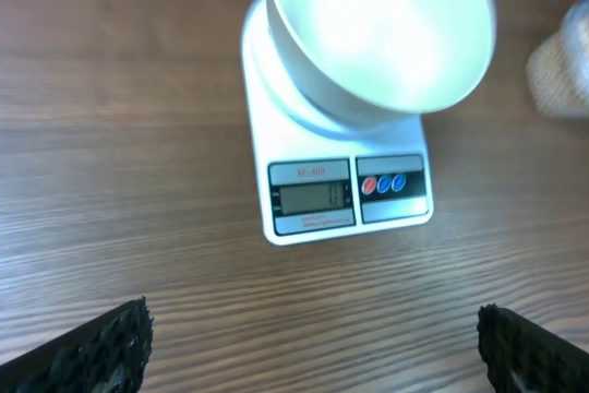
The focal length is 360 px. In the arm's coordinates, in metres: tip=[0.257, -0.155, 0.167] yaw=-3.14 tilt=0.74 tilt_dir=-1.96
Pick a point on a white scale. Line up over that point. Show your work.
White scale: at (346, 180)
Going straight down, the gripper lands at: (241, 292)
Offset right in the picture ≈ 0.075 m
Offset up in the picture ≈ 0.087 m
Picture right, in the arm's axes = (cos(yaw), sin(yaw)) = (cos(-3.14), sin(-3.14)) = (-1.000, -0.002)
Picture up, in the arm's axes = (-sin(yaw), cos(yaw)) = (0.002, -1.000)
Move = offset right × picture right + offset up × picture up = 0.075 × (-1.000, -0.002) + 0.087 × (0.002, -1.000) = (-0.075, -0.087) m
Target = tip + move = (0.257, -0.155) + (-0.075, -0.087) = (0.182, -0.242) m
Length of the move = √((-0.075)² + (-0.087)²) = 0.115 m
Lined up before moving (within 0.02 m)? 0.115 ≥ 0.02, so no
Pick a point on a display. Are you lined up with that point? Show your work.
Display: at (316, 197)
Going straight down, the gripper lands at: (241, 292)
Offset right in the picture ≈ 0.050 m
Offset up in the picture ≈ 0.072 m
Picture right, in the arm's axes = (cos(yaw), sin(yaw)) = (cos(-3.14), sin(-3.14)) = (-1.000, -0.002)
Picture up, in the arm's axes = (-sin(yaw), cos(yaw)) = (0.002, -1.000)
Move = offset right × picture right + offset up × picture up = 0.050 × (-1.000, -0.002) + 0.072 × (0.002, -1.000) = (-0.050, -0.072) m
Target = tip + move = (0.257, -0.155) + (-0.050, -0.072) = (0.207, -0.227) m
Length of the move = √((-0.050)² + (-0.072)²) = 0.088 m
Lined up (within 0.02 m)? 0.088 ≥ 0.02, so no
